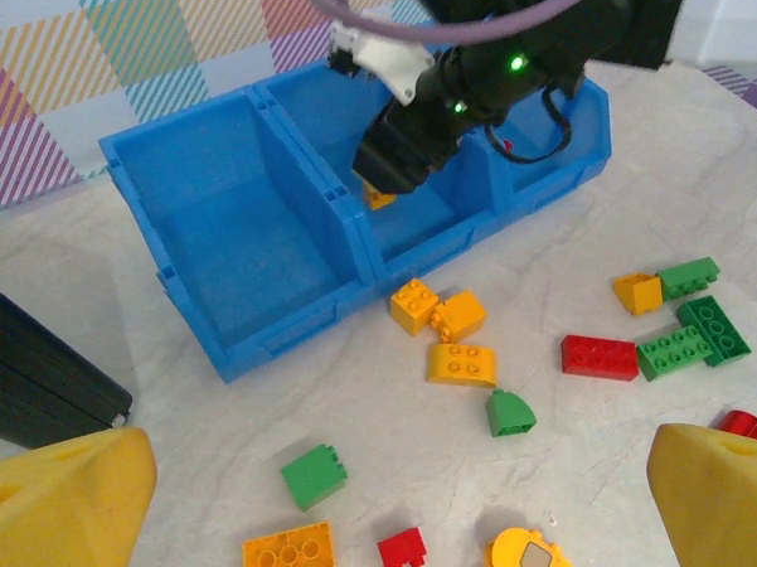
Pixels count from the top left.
Which direction, right or left, must x grow across the image so that the green lego located at (315, 475) gets a larger x than the yellow lego located at (455, 364)? Format: JSON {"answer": "left"}
If a vertical crop line were drawn between the green lego located at (315, 475) and the yellow lego located at (455, 364), which side, right or left, should you keep to retain the yellow lego located at (455, 364)? Format: JSON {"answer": "right"}
